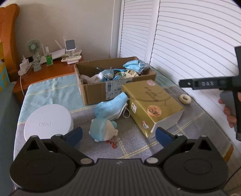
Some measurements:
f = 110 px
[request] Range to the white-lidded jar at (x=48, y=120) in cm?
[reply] 16.2
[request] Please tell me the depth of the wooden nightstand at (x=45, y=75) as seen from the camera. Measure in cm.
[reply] 51.7
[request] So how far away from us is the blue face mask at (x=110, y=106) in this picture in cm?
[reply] 24.3
